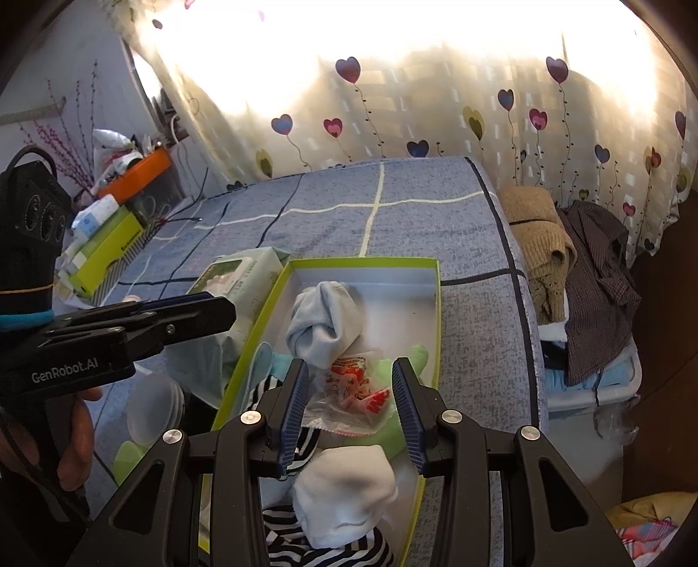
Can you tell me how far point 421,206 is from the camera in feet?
1.13

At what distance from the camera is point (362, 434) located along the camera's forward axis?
0.15m

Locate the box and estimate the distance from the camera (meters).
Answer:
[362,262], 0.257 meters

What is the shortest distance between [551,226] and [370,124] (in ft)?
1.40

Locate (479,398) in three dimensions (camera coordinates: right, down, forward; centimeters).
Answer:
(9.6, 7.4, 16.9)

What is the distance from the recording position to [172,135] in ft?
1.93

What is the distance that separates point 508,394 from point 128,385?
0.43 m

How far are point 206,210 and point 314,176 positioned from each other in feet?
0.94

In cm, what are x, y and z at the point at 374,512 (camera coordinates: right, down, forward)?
(1.2, 10.2, 9.6)

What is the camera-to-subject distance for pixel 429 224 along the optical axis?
312 mm

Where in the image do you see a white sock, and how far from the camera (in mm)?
(345, 493), 103 mm

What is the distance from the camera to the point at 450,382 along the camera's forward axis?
188mm

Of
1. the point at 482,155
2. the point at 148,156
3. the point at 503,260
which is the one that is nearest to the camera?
the point at 503,260

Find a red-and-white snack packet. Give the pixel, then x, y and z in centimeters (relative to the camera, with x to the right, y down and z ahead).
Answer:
[354,388], at (0.4, 5.9, 16.6)

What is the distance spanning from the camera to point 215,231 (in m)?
0.46

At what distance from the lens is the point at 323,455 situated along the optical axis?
12.6cm

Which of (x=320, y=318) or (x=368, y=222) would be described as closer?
(x=320, y=318)

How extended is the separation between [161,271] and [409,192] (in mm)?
469

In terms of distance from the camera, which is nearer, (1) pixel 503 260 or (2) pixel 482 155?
(1) pixel 503 260

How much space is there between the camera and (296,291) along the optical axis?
28.6cm
